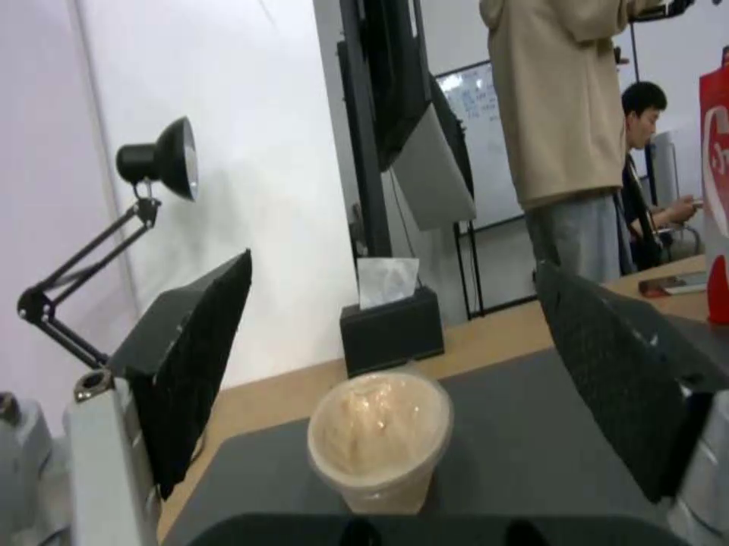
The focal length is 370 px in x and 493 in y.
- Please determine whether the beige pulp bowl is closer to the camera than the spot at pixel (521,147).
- yes
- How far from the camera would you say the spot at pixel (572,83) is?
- around 1200 millimetres
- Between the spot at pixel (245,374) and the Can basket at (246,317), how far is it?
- not in view
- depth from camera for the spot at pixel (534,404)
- around 479 millimetres
